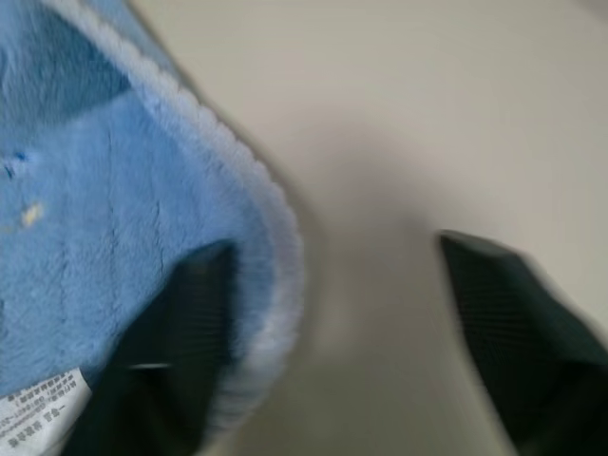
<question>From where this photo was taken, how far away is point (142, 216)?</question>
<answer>Approximately 107 mm.</answer>
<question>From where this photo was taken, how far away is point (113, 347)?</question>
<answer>Approximately 65 mm.</answer>
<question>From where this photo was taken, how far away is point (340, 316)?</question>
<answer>Approximately 102 mm.</answer>
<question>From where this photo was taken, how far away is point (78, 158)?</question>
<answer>Approximately 112 mm.</answer>
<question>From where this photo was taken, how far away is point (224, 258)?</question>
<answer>Approximately 88 mm.</answer>
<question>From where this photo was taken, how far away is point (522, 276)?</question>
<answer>Approximately 72 mm.</answer>
